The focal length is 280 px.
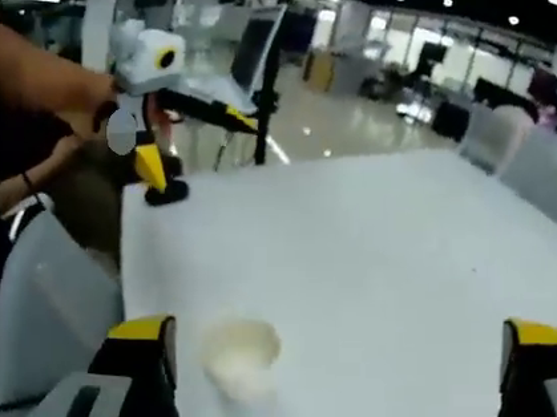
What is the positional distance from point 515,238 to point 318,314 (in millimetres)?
595

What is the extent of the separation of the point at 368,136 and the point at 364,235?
3281mm

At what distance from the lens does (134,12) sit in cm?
451.4

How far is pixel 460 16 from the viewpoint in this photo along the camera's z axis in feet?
12.02

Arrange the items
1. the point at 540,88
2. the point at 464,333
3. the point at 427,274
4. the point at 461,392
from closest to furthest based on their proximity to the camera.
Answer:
the point at 461,392, the point at 464,333, the point at 427,274, the point at 540,88

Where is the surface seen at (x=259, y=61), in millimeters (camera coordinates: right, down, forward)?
(-53, -321, 563)

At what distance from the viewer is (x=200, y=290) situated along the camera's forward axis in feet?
1.29

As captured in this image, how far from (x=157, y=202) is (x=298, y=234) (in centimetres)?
29.7

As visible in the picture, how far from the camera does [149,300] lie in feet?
1.19

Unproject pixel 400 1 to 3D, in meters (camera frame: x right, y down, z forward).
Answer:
(2.236, -4.215, 4.156)

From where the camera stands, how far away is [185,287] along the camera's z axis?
394mm

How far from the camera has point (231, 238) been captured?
0.49 m

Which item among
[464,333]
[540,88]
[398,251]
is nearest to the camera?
[464,333]

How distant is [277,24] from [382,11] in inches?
222.81

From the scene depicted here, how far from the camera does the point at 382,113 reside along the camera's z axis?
14.795 feet

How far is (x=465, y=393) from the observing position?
10.00 inches

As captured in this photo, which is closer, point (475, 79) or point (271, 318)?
point (271, 318)

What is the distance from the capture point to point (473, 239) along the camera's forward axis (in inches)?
21.11

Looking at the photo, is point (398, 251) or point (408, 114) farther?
point (408, 114)

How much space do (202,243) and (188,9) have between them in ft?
20.61

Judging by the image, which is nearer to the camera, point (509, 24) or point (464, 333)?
point (464, 333)

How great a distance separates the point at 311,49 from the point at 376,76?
1.43 m

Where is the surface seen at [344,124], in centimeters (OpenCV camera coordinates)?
(92.1, -120.7, 380.3)
